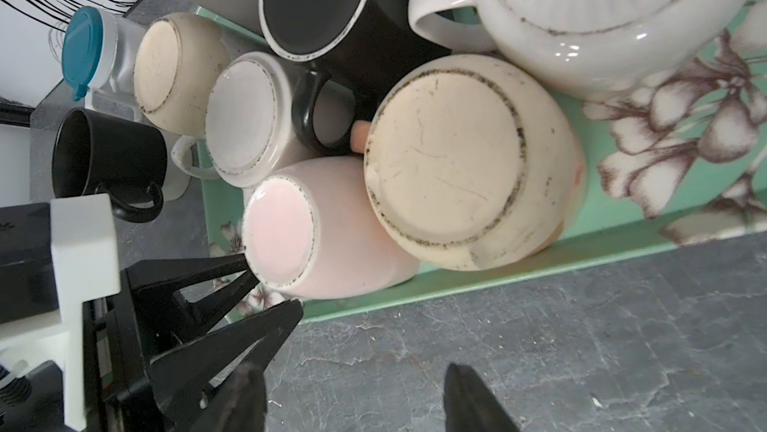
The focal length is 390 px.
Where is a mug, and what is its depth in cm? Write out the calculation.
Position in the image: (320, 231)
Edges: (280, 169), (354, 296)
Size in pixels = √((354 - 280)² + (296 - 169)²) = 147 px
Real size ≈ 7.1 cm
Distance from the camera = focal length × real size / size in pixels = 390 × 7.1 / 147 = 18.8 cm
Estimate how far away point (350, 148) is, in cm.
24.8
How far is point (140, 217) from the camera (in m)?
0.349
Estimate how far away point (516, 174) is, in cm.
13.7
